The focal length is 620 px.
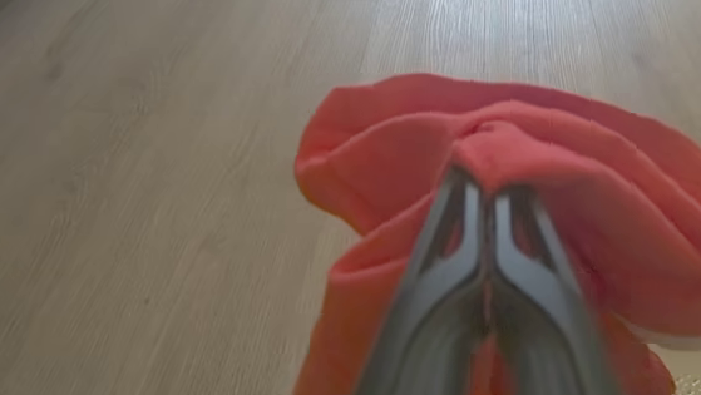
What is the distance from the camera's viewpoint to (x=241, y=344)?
2.160ft

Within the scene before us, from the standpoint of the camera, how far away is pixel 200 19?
1.068 m

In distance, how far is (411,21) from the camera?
99.5cm

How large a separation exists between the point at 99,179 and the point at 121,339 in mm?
238

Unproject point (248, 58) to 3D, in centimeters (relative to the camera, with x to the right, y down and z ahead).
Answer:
(-15.3, -21.4, 97.8)

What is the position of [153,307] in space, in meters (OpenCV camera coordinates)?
(-0.192, 0.107, 0.705)

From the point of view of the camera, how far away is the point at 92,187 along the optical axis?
0.837 m

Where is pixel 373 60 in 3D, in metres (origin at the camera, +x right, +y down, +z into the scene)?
(0.030, -0.207, 0.934)

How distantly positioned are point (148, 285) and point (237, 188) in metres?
0.144

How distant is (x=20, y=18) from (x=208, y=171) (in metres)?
0.551

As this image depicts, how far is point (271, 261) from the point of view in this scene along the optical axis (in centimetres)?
72.0

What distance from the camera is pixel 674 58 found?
848 mm

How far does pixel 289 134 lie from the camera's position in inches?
33.40

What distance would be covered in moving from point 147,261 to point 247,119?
0.231m

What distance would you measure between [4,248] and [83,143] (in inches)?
6.57

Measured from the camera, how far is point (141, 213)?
796 mm

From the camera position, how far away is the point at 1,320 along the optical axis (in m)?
0.726
